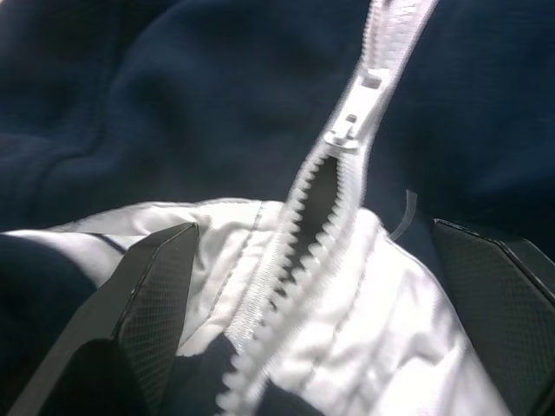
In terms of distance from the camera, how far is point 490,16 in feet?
0.295

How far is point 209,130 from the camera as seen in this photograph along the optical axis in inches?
4.20

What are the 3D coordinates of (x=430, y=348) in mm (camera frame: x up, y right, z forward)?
(-32, 35, 79)

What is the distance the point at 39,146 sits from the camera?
98 mm

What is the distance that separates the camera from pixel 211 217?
9.9 centimetres

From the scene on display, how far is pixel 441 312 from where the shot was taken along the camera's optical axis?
0.276 feet

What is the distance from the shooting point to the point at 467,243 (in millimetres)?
85

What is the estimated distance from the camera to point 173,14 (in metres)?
0.105

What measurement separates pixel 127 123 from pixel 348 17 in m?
0.077

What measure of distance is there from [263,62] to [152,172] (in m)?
0.049

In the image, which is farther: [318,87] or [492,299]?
[318,87]

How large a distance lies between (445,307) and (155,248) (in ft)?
0.238

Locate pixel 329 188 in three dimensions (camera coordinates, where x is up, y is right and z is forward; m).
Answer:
(0.006, 0.015, 0.096)

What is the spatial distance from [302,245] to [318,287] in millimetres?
13

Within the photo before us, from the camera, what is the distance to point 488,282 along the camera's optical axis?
7.8 cm

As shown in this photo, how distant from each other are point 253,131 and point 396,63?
0.048m

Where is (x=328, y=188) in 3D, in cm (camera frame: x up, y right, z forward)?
(0.6, 1.4, 9.6)

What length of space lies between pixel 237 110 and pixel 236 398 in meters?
0.080

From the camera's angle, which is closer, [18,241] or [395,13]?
[18,241]

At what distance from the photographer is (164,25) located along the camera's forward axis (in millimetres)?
106
